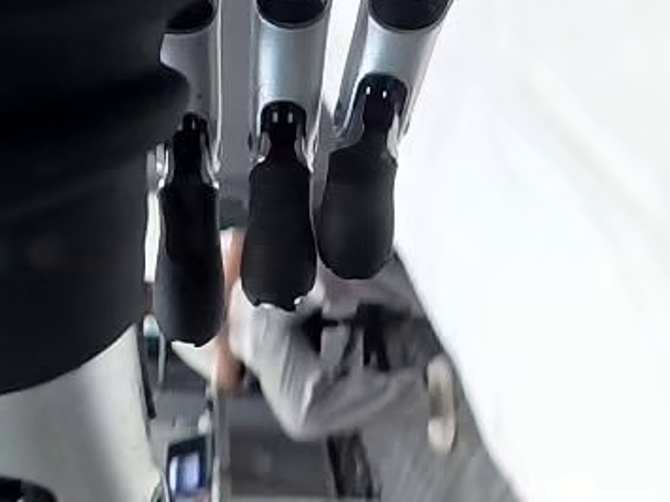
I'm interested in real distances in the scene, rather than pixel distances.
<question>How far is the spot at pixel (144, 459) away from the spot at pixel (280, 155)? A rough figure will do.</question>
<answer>3 inches</answer>
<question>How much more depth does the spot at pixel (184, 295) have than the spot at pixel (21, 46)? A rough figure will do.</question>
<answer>4 inches</answer>
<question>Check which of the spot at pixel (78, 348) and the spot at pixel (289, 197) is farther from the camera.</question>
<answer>The spot at pixel (289, 197)</answer>
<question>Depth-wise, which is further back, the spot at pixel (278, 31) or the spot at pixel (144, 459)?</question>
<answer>The spot at pixel (278, 31)</answer>
